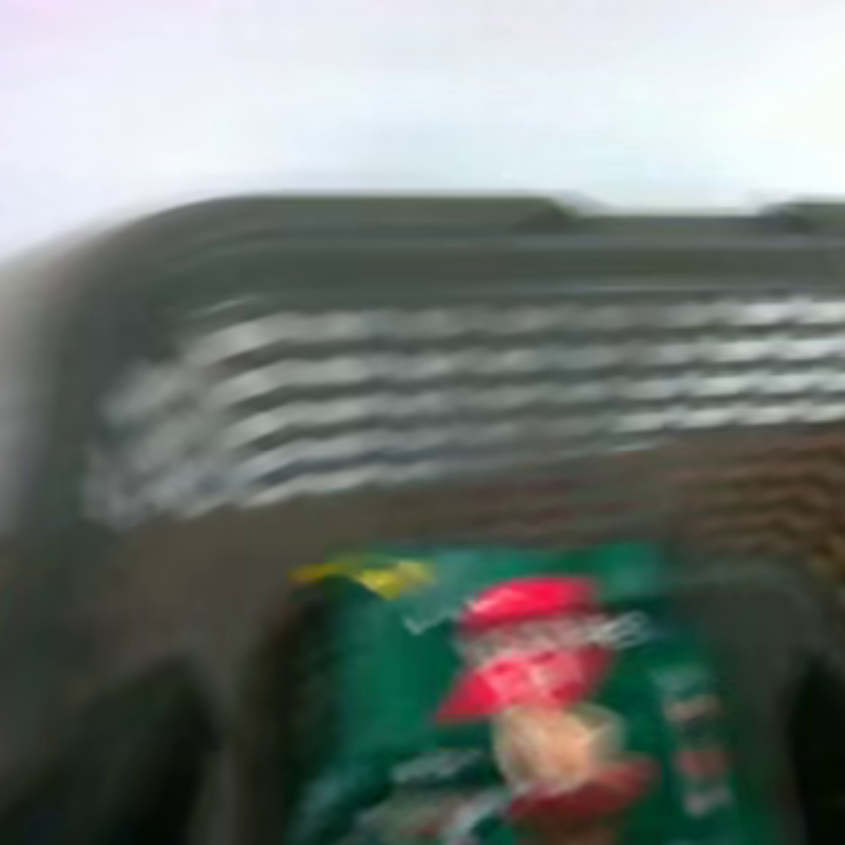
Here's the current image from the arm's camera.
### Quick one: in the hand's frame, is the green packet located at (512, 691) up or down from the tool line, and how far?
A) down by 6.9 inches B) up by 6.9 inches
A

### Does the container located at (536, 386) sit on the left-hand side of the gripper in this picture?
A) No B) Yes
A

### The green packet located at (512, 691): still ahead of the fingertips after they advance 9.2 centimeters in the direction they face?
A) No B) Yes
B

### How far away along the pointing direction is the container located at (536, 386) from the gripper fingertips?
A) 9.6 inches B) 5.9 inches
A

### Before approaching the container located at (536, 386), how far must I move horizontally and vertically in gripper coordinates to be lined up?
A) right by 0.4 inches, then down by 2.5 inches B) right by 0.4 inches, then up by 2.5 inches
A

